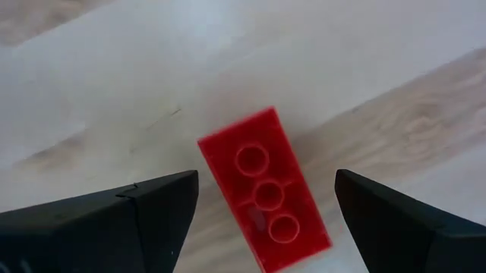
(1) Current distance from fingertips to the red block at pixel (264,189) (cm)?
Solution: About 1.0 centimetres
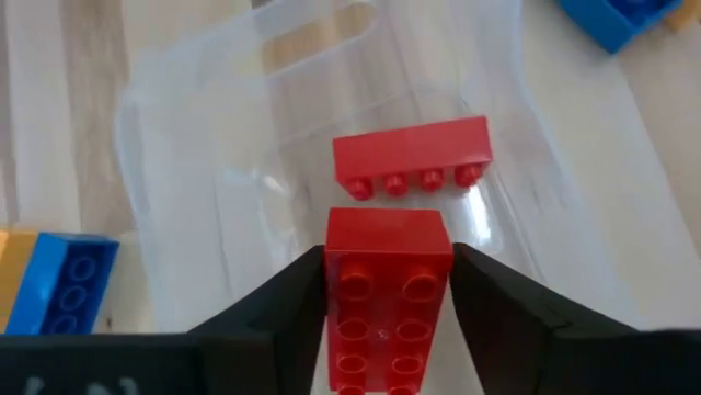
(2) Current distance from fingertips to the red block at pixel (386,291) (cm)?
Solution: About 1.5 centimetres
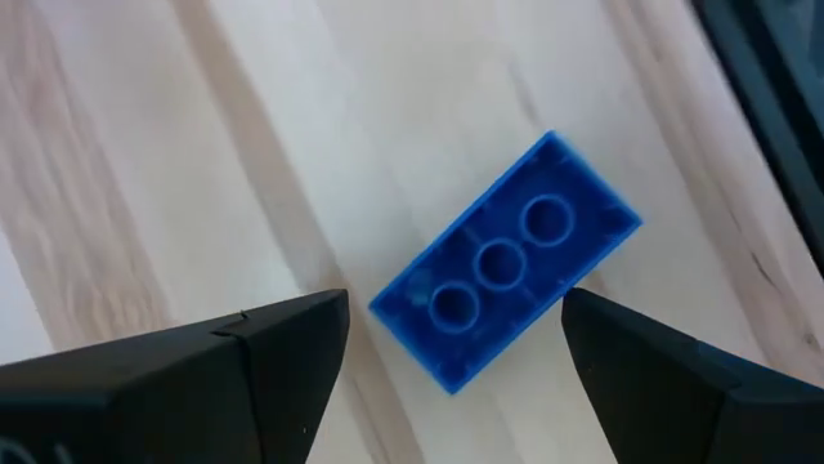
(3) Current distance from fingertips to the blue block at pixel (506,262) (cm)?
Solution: About 1.8 centimetres
